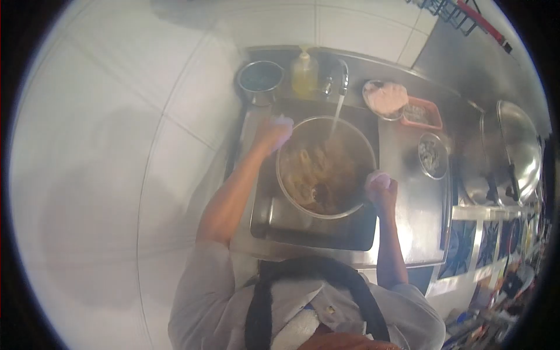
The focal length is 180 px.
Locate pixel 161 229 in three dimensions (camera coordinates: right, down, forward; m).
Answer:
(-0.281, 0.119, 0.327)

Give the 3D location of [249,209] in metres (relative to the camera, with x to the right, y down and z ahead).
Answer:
(-0.111, 0.104, 0.562)

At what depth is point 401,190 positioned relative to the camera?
0.555 metres

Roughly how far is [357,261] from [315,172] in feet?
1.158

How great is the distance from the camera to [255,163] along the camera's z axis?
0.415 m

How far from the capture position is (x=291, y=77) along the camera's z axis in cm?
56.5

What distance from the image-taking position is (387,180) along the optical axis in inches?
17.91

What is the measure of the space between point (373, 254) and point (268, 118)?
21.22 inches

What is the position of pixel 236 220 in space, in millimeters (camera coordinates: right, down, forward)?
(-104, 97, 379)

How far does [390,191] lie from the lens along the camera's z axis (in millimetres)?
429

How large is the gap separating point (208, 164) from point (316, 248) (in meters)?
0.432

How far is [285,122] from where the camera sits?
0.501 meters

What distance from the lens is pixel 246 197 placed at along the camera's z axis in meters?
0.404

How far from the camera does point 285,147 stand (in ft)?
2.113

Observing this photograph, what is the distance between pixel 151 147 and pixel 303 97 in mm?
533

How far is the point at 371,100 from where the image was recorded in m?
0.524
